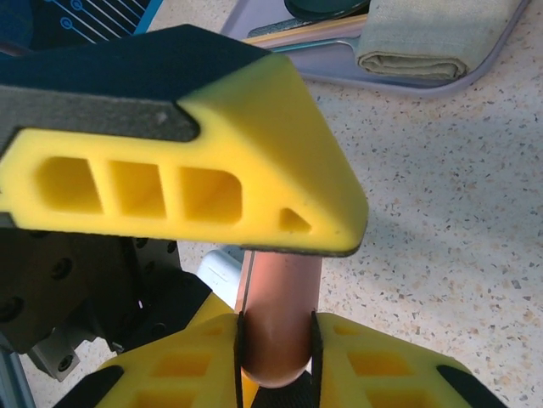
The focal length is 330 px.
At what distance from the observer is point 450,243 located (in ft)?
0.643

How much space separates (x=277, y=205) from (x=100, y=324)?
10.8 cm

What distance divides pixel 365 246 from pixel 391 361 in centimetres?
16.2

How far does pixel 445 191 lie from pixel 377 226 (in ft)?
0.155

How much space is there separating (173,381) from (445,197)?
19.7 centimetres

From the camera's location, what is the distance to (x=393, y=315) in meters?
0.201

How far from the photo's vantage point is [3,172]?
0.164 feet

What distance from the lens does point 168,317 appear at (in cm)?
14.6

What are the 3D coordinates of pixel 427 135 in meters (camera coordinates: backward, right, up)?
(-0.226, 0.106, 0.049)

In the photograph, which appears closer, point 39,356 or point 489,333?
point 39,356

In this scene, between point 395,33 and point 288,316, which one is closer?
point 288,316

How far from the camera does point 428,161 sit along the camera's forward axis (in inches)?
8.65

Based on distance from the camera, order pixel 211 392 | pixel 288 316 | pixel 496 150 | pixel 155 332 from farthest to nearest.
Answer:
pixel 496 150
pixel 155 332
pixel 288 316
pixel 211 392

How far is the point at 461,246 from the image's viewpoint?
192mm

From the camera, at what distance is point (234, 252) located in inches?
11.42

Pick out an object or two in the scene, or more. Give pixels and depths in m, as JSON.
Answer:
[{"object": "pink case", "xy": [279, 289], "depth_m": 0.077}, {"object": "table", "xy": [442, 212], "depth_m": 0.204}]

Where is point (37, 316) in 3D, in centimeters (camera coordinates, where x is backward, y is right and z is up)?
(-9.6, -6.9, -3.2)

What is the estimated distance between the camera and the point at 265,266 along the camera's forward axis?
8.0 centimetres
